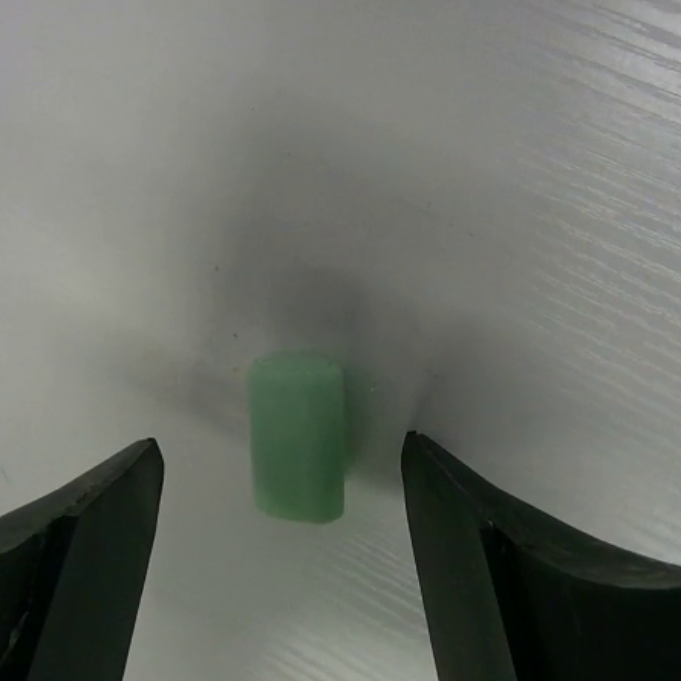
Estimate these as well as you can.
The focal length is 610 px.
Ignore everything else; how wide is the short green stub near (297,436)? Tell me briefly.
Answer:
The short green stub near (297,436) measures 23 millimeters across.
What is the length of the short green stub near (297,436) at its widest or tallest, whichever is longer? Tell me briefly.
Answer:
Along its longest axis, the short green stub near (297,436) measures 41 millimeters.
